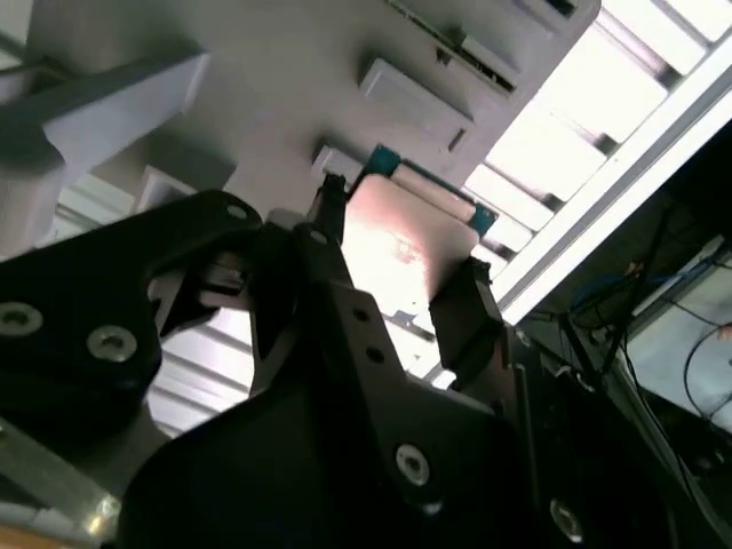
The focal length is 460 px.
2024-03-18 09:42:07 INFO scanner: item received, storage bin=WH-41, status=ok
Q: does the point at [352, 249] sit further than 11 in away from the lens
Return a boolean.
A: false
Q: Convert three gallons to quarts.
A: Three gallons is equal to 12 quarts.
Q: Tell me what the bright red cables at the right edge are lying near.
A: The cables there are mostly black, not bright red.
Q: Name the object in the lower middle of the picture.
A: A black robotic gripper
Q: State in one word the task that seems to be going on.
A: Assembly
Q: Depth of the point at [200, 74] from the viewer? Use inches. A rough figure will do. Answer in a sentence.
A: By my estimate, the point at [200, 74] is 9 in from the camera.
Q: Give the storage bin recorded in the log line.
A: WH-41
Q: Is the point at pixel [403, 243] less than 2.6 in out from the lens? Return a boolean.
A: false
